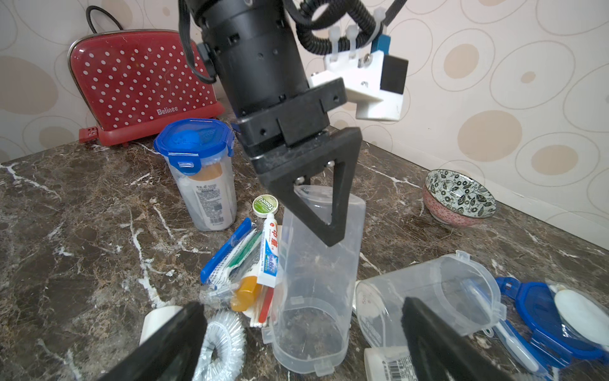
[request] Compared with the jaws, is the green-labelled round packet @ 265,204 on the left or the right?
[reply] Hmm, left.
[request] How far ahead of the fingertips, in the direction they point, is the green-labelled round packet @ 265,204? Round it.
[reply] About 27 cm, forward only.
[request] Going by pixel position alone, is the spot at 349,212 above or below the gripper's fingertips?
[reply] In the shot, the spot at 349,212 is above the gripper's fingertips.
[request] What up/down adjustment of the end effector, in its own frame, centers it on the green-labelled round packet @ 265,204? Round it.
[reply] It's 10 cm down.
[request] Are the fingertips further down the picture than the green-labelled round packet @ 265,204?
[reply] Yes.
